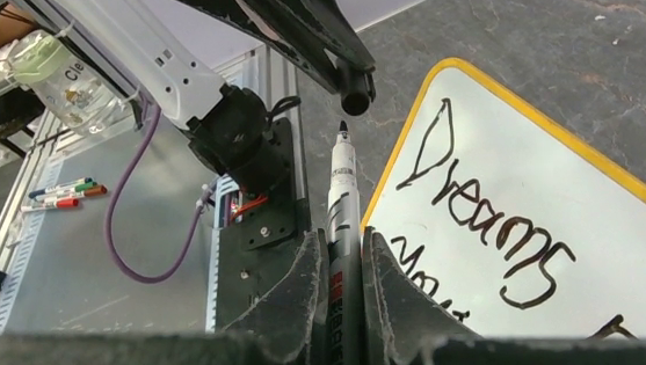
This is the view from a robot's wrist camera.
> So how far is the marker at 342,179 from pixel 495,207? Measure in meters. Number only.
0.146
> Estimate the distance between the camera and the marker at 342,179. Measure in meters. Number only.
0.164
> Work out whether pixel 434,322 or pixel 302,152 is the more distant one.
pixel 302,152
